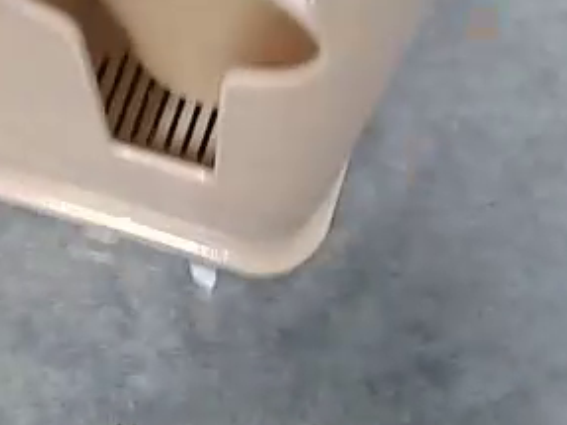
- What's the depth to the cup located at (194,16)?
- 141 mm
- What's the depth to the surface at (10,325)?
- 229 mm
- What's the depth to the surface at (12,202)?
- 236 mm
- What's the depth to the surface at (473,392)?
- 234 mm
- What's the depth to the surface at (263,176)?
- 176 mm
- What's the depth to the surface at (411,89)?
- 261 mm
